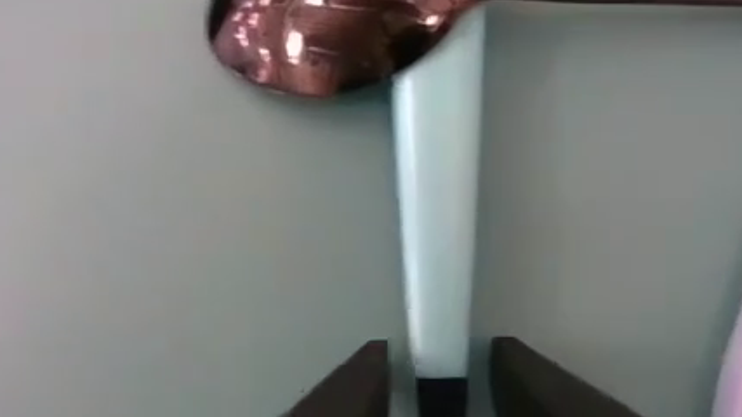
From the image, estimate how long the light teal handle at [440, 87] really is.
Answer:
56 millimetres
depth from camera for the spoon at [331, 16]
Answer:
95 millimetres
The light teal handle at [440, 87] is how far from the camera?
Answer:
95 millimetres
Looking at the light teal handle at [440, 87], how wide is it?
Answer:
13 millimetres
